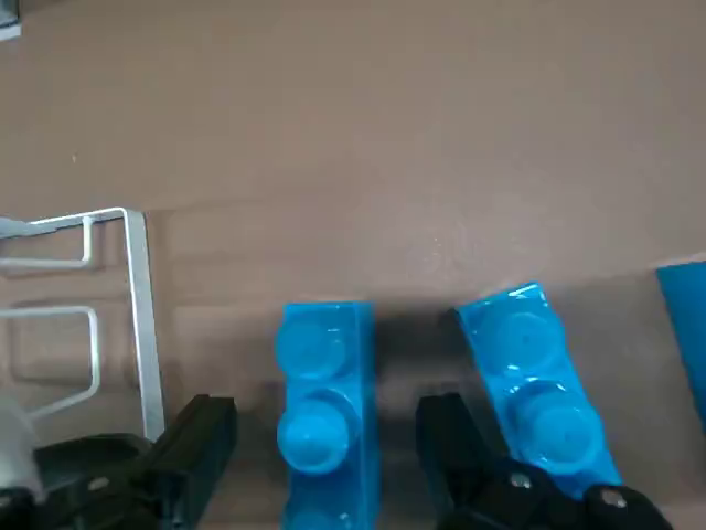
How far is the point at [583, 475] from where the picture was taken?
A: 68 mm B: 138 mm C: 282 mm

B

Which object, the point at [313, 466] or the point at [66, 294], has more distance to the camera?
A: the point at [313, 466] B: the point at [66, 294]

B

distance from camera to the point at [2, 197]?
A: 135 mm B: 443 mm C: 74 mm D: 244 mm

D

